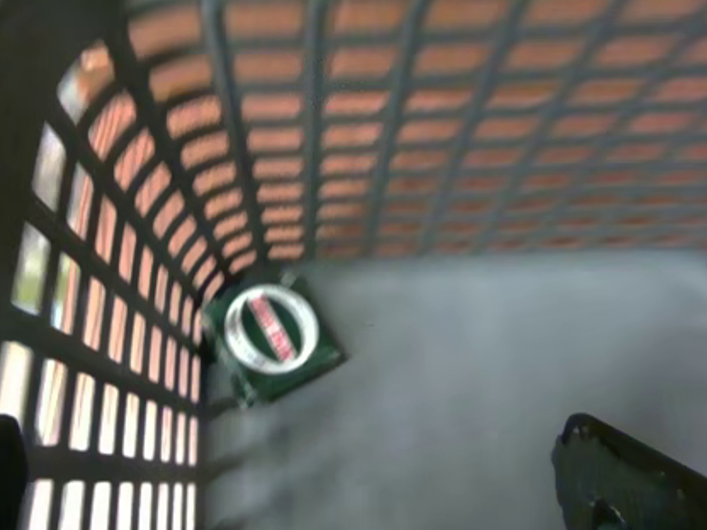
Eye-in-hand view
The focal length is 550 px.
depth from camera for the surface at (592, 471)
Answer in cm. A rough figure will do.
I'd estimate 9 centimetres.
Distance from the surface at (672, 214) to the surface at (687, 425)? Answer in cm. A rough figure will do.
About 13 centimetres.
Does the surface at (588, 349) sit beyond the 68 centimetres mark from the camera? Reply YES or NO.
NO.
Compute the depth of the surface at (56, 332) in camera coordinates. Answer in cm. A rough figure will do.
Around 17 centimetres.
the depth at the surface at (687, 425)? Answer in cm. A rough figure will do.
It's about 37 centimetres away.
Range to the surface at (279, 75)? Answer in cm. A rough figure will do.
Roughly 22 centimetres.
